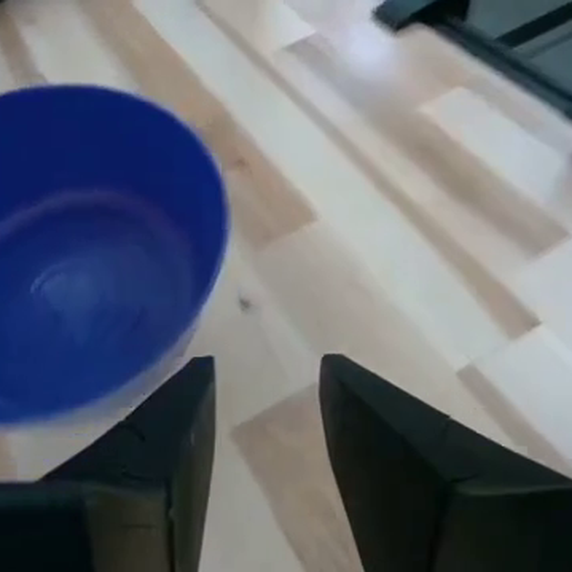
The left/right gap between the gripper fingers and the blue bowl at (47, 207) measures 78 millimeters to the left.
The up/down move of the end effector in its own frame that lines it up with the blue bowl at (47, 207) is 19 millimeters up.
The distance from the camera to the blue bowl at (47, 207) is 195 millimeters.
